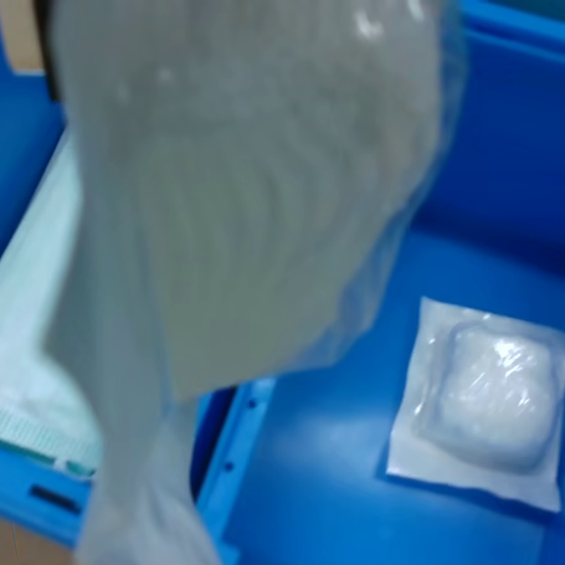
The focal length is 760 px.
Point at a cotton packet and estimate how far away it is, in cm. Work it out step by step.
Location: (477, 425)
Opposite edges: (471, 487), (510, 318)
Apparent size = √((510 − 471)² + (487 − 318)²) = 173 px
Physical size ≈ 8.1 cm
Distance from the camera = focal length × physical size / apparent size = 760 × 8.1 / 173 = 35.6 cm
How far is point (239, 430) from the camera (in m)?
0.256
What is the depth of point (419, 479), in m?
0.343
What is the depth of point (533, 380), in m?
0.326
